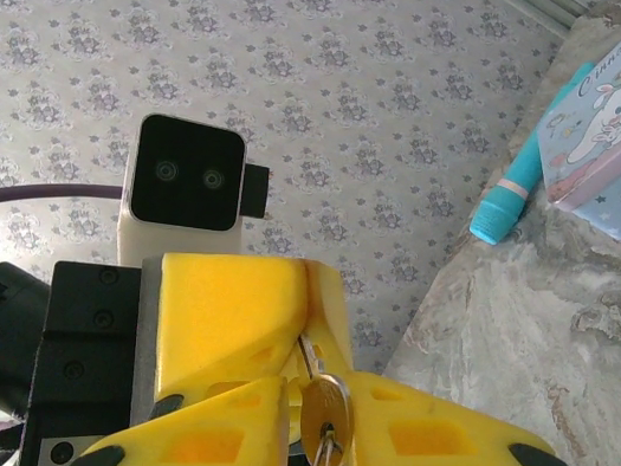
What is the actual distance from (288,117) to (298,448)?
60.7 centimetres

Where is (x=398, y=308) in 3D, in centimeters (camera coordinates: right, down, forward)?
(13.6, 11.6, 72.0)

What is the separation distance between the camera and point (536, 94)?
0.667 m

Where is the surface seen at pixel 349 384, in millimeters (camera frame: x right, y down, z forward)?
(7, 27, 83)

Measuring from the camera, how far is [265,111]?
2.270 ft

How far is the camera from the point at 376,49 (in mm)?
704

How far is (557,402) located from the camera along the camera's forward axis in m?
0.348

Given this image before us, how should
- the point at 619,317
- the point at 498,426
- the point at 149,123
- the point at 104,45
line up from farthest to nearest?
the point at 104,45
the point at 619,317
the point at 149,123
the point at 498,426

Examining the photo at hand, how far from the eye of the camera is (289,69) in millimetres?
693

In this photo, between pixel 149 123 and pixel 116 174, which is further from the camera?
pixel 116 174

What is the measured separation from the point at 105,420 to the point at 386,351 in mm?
616

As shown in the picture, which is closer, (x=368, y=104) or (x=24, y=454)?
(x=24, y=454)

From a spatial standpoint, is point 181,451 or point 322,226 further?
point 322,226

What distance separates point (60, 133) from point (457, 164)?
59.8 cm

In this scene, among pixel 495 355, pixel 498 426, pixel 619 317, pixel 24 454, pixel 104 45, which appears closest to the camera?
pixel 498 426

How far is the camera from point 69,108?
2.180 ft

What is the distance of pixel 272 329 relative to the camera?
9.5 centimetres

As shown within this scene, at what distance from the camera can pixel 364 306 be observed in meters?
0.716

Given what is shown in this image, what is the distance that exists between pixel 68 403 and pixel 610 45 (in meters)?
0.652

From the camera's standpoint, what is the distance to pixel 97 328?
14.7 cm

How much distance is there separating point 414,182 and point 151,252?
59.3 cm

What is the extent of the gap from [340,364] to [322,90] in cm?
64.9

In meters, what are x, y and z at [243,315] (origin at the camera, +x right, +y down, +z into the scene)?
(-0.014, 0.017, 0.098)
